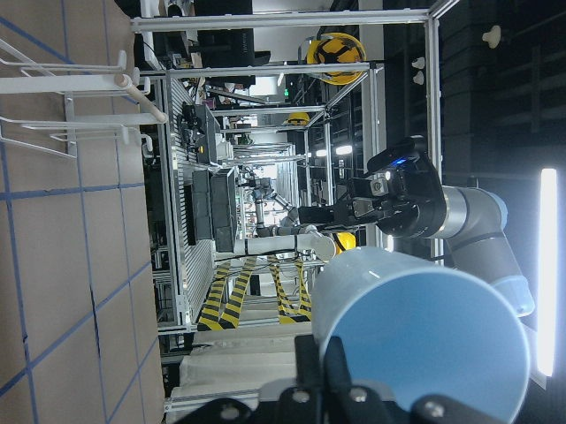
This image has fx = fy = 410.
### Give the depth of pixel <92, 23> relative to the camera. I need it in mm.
~894 mm

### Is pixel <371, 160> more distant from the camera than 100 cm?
no

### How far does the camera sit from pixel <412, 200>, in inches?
~18.8 in

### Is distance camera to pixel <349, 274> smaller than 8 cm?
no

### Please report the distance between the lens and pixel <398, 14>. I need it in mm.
~1268 mm

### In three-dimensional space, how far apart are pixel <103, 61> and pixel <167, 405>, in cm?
~100.3 cm

